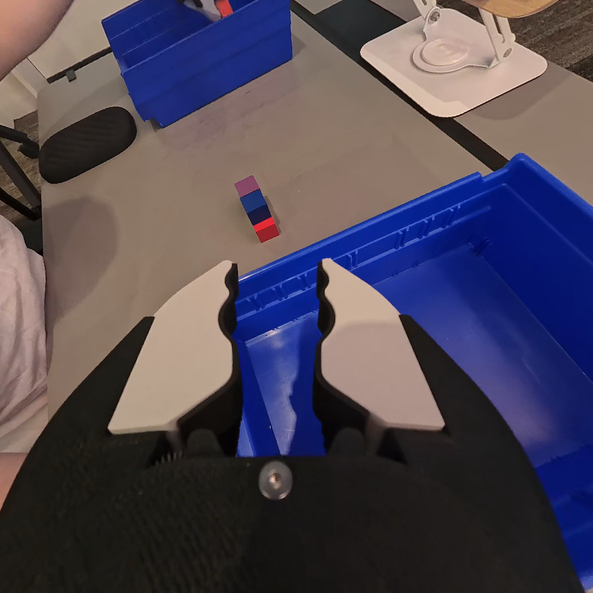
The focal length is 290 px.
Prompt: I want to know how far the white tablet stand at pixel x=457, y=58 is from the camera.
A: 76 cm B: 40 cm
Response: B: 40 cm

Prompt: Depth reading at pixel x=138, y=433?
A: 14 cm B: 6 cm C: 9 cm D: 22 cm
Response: B: 6 cm

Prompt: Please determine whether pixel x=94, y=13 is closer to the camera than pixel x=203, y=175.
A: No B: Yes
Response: A: No

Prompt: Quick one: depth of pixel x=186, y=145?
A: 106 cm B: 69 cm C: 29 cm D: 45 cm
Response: D: 45 cm

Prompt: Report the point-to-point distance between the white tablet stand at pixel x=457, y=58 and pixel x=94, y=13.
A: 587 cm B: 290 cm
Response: B: 290 cm

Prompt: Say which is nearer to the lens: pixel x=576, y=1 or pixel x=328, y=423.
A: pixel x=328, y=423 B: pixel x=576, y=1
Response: A: pixel x=328, y=423

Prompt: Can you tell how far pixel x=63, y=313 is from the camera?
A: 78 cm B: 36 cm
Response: B: 36 cm

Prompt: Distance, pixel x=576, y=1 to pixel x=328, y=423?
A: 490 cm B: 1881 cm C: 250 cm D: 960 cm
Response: C: 250 cm

